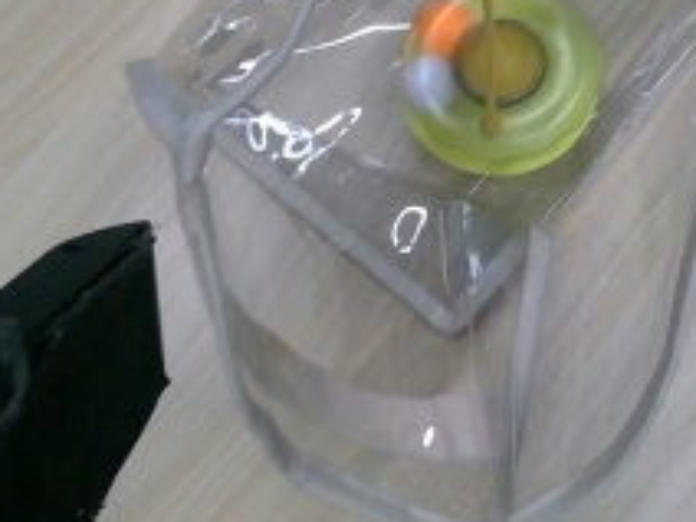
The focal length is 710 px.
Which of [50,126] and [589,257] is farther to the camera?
[50,126]

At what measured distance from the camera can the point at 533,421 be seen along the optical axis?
1.083 ft

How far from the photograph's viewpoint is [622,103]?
1.092 feet

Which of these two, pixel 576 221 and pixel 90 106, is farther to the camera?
pixel 90 106

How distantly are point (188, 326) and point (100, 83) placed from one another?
13.3cm

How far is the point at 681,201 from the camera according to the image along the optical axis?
0.33 m

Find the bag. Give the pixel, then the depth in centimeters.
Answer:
(477,234), 33.6 centimeters

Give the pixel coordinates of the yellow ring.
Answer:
(500, 77)

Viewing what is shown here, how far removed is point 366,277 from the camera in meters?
0.34

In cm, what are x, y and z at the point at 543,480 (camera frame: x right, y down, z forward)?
(9.0, 10.1, 32.8)

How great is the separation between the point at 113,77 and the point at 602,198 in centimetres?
25.3

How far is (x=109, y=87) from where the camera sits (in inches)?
14.47

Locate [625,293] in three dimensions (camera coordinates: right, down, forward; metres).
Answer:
(0.131, 0.015, 0.327)

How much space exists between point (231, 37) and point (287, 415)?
18.8 cm

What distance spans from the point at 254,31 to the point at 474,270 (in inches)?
6.36

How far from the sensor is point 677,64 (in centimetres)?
33.0

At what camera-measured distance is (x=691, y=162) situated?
327 mm

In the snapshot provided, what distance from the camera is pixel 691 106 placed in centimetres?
32.8
